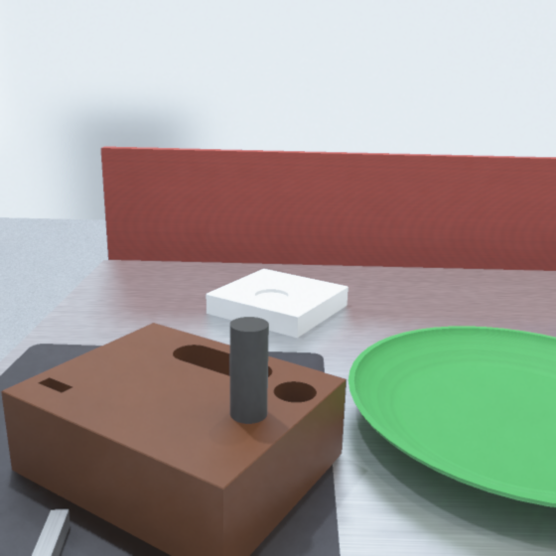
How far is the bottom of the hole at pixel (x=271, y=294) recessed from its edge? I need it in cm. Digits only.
0.4
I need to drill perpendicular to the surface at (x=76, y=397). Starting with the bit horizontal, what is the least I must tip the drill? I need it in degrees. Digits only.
90
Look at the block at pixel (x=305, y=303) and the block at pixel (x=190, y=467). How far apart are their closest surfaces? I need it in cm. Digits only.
15.0
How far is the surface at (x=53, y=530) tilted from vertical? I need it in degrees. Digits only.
89
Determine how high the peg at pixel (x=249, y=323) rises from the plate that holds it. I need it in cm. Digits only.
5.5
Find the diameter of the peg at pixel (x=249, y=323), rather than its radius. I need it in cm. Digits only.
2.1
